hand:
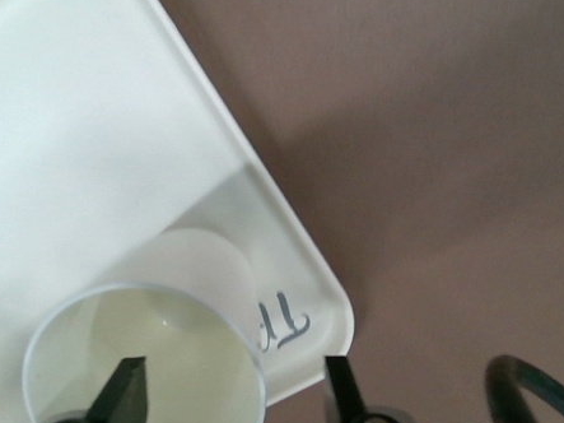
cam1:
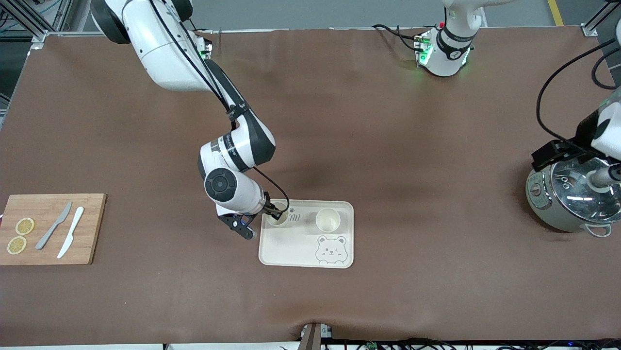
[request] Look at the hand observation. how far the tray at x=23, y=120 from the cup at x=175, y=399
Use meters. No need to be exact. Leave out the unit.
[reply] 0.13
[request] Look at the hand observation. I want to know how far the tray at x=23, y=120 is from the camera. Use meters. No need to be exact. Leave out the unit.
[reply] 0.21
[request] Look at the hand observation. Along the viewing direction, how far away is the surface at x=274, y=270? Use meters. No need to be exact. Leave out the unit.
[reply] 0.23
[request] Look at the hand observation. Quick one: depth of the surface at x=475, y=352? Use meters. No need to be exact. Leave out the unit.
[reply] 0.24
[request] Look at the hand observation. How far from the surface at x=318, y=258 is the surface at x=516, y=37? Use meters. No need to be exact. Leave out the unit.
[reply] 0.12
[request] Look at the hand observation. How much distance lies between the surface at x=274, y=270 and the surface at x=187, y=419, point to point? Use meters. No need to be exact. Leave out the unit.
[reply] 0.07
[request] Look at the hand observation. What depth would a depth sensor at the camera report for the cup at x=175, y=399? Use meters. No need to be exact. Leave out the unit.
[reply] 0.19
